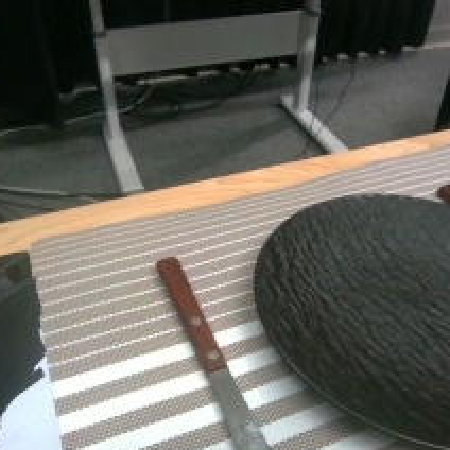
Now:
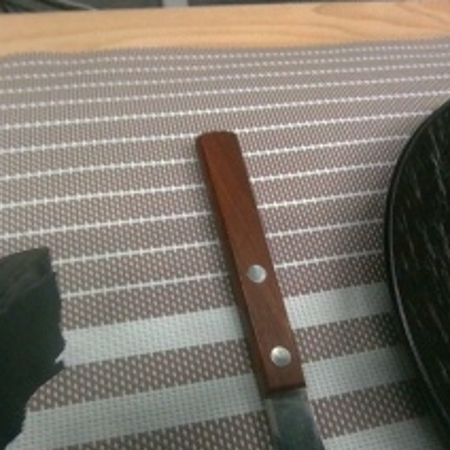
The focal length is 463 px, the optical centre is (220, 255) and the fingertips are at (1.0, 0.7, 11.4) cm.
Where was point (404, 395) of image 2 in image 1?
[281, 367]
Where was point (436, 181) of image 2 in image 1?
[281, 261]
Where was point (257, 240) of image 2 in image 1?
[195, 306]
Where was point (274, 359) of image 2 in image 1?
[210, 356]
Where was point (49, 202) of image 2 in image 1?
[77, 310]
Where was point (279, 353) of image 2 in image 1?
[212, 353]
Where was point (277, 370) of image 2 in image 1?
[212, 361]
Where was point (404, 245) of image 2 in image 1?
[265, 292]
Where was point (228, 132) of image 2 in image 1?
[172, 257]
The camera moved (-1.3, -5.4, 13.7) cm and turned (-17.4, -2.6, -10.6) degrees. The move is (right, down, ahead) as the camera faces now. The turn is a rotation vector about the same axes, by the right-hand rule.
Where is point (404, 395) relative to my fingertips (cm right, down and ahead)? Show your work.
In image 1: (281, 367)
Lens distortion: small
Corrected for the turn = (281, 367) rotated by (17.4, 2.6, 10.6) degrees = (292, 236)
Shift in y = 236 − 395 = -159 px
Pixels from centre = 236 − 255 = -19 px
Depth = (focal length × move down − pixels from centre × move ahead) ÷ shift = (463 × (-5.4) − (-19) × 13.7) ÷ (-159) = (-2500.2 − (-260.3)) ÷ (-159) = -2239.9 ÷ (-159) = 14.1 cm
Right of the camera = (x − centre x) × depth ÷ focal length = (404 − 220) × 14.1 ÷ 463 = 5.6 cm
Down from the camera = (y − centre y) × depth ÷ focal length = (395 − 255) × 14.1 ÷ 463 = 4.3 cm
From the fingertips = (right, down, depth) − fingertips = (5.6, 4.3, 14.1) − (1.0, 0.7, 11.4) = (4.6, 3.6, 2.7) cm
Between the fingers? no
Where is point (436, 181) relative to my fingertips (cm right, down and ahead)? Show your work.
In image 1: (281, 261)
Lens distortion: small
Corrected for the turn = (281, 261) rotated by (17.4, 2.6, 10.6) degrees = (317, 131)
Shift in x = 317 − 436 = -119 px
Pixels from centre = 317 − 220 = 97 px
Depth = (focal length × move right − pixels from centre × move ahead) ÷ shift = (463 × (-1.3) − 97 × 13.7) ÷ (-119) = (-601.9 − 1328.9) ÷ (-119) = -1930.8 ÷ (-119) = 16.2 cm
Right of the camera = (x − centre x) × depth ÷ focal length = (436 − 220) × 16.2 ÷ 463 = 7.6 cm
Down from the camera = (y − centre y) × depth ÷ focal length = (181 − 255) × 16.2 ÷ 463 = -2.6 cm
From the fingertips = (right, down, depth) − fingertips = (7.6, -2.6, 16.2) − (1.0, 0.7, 11.4) = (6.6, -3.3, 4.8) cm
Between the fingers? no
